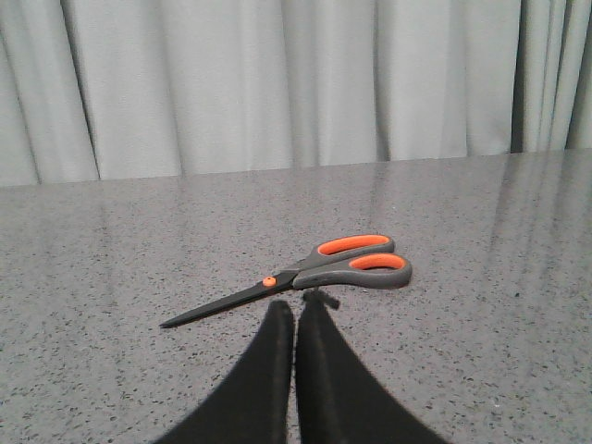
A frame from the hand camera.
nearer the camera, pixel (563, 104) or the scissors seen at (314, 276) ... scissors seen at (314, 276)
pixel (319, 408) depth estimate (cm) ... 7
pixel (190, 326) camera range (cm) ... 29
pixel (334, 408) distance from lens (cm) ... 7
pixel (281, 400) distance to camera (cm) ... 7
